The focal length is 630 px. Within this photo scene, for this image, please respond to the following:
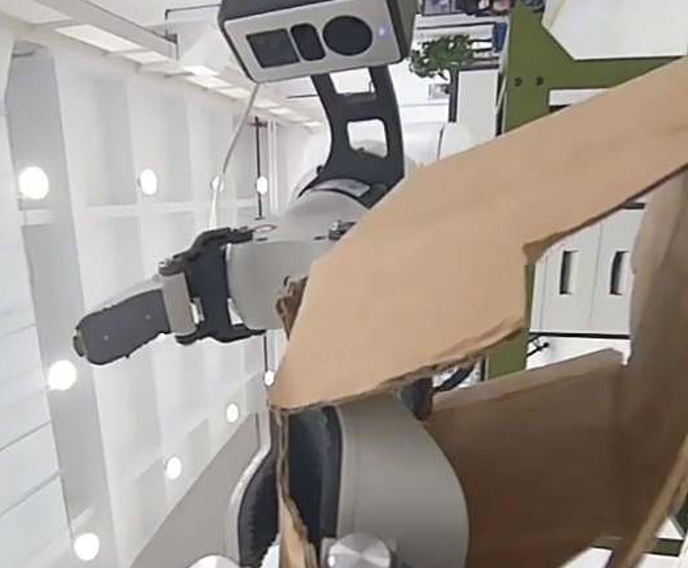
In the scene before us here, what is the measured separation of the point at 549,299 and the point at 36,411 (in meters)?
3.861

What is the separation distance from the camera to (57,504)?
4.323 m

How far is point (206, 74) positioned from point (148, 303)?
5.582 metres

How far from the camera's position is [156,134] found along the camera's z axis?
5628 mm

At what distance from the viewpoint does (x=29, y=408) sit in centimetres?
423.1

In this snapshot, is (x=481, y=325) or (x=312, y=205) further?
(x=312, y=205)

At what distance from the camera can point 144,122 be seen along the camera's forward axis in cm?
551.6

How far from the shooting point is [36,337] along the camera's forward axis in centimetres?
435.6

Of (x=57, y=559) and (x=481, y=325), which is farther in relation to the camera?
(x=57, y=559)

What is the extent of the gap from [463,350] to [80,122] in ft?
17.548

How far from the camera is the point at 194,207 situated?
600.5 centimetres

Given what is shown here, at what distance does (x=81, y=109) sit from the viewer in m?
4.897

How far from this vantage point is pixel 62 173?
4.670 m

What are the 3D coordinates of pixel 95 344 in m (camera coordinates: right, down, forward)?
(-0.095, 0.021, 0.230)

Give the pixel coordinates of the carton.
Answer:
(560, 449)

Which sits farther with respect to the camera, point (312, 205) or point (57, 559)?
point (57, 559)

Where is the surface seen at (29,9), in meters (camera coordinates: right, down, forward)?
(-2.087, -1.800, 4.293)

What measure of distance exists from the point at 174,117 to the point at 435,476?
6186mm
